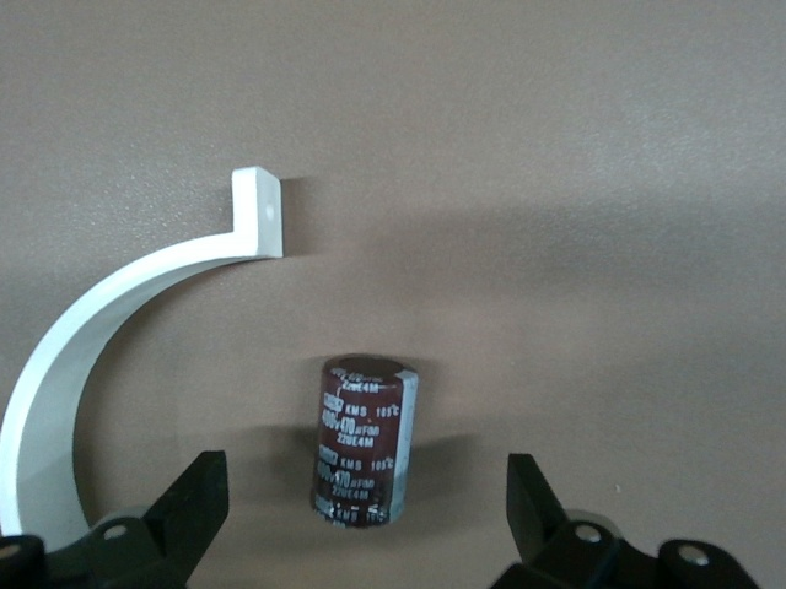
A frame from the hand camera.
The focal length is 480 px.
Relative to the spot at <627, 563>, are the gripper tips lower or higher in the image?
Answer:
The gripper tips are higher in the image.
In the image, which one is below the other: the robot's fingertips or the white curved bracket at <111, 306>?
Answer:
The robot's fingertips appear below the white curved bracket at <111, 306> in the image.
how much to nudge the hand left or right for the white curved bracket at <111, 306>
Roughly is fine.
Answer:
Looks like 7cm left.
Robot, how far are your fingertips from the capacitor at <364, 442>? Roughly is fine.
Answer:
The fingertips are 3cm from the capacitor at <364, 442>.
